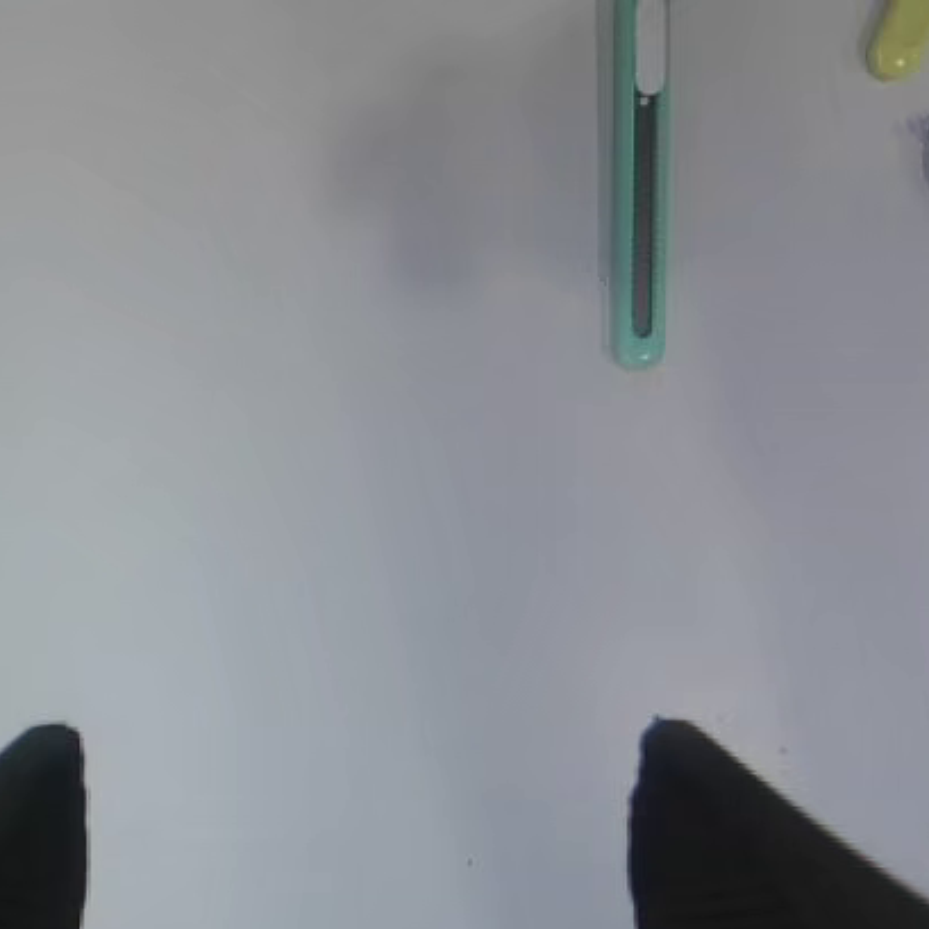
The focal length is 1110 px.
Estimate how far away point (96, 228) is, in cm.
33.3
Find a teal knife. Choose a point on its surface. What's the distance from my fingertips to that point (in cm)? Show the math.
Where the fingertips would meet: pixel (361, 803), depth ≈ 12.0 cm
Teal knife: pixel (643, 51), depth ≈ 33.2 cm
Ahead = object depth − fingertip depth = 33.2 − 12.0 = 21.2 cm
Right of the fingertips ≈ 8.7 cm
Down from the fingertips ≈ -16.7 cm
Distance = √(ahead² + right² + down²) = √(21.2² + 8.7² + (-16.7)²) = 28.4 cm
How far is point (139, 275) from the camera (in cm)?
33.4
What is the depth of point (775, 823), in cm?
9.4
